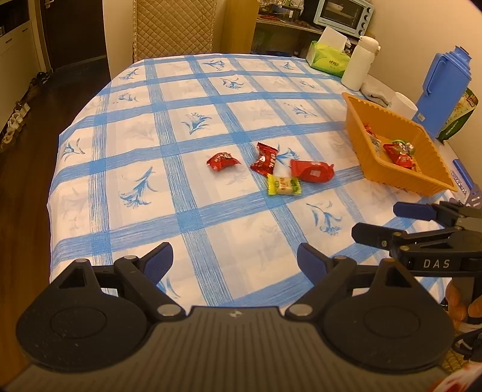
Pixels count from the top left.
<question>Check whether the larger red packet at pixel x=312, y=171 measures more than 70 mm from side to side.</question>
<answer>No.</answer>
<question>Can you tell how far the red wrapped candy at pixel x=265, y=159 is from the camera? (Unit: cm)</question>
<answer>Looks like 31.5 cm.</answer>
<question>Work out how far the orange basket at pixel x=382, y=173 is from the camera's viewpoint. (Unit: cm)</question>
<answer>The depth is 32.1 cm.</answer>
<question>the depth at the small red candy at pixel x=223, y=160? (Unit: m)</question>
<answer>Maybe 0.301 m.</answer>
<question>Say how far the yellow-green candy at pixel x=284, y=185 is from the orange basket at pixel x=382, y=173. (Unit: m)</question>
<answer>0.187 m or so.</answer>
